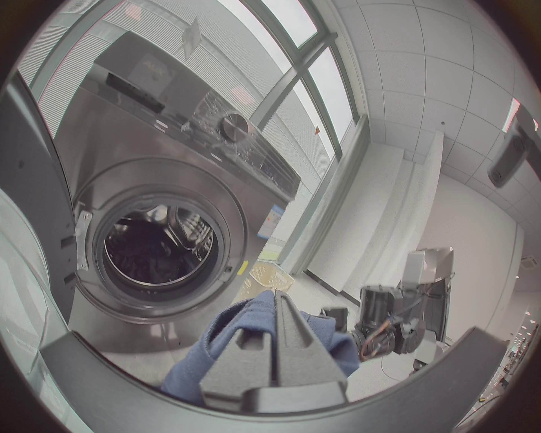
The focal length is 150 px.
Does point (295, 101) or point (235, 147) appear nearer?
point (235, 147)

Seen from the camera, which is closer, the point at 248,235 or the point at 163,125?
the point at 163,125

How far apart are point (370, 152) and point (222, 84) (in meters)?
2.769

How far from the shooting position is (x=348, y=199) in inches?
95.25

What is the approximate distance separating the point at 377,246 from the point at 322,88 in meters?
2.393

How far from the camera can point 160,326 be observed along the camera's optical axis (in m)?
0.316

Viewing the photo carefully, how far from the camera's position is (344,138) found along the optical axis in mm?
2070

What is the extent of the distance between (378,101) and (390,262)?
8.074ft

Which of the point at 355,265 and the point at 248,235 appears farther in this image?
the point at 355,265

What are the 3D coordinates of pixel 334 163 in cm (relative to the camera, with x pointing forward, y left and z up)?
(212.0, -100.1, 83.0)

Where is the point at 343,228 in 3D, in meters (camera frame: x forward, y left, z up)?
(2.368, -1.248, -0.215)

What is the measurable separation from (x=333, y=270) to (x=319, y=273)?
0.234 m

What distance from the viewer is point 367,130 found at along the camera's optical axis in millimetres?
2109

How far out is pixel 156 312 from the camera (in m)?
0.301

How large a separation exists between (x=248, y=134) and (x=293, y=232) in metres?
1.974

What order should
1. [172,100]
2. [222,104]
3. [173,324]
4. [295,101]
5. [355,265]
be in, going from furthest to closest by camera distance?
[355,265] > [295,101] > [173,324] > [222,104] > [172,100]

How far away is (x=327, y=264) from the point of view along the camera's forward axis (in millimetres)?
2346

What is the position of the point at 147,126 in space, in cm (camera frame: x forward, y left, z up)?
(17.0, 20.0, 14.4)

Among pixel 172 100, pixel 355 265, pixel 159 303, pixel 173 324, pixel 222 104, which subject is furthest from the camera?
pixel 355 265

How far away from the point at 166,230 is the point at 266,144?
0.501 m

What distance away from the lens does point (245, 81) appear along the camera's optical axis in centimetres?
87.7

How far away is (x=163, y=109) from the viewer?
16.9cm

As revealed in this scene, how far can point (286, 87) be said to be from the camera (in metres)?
0.941
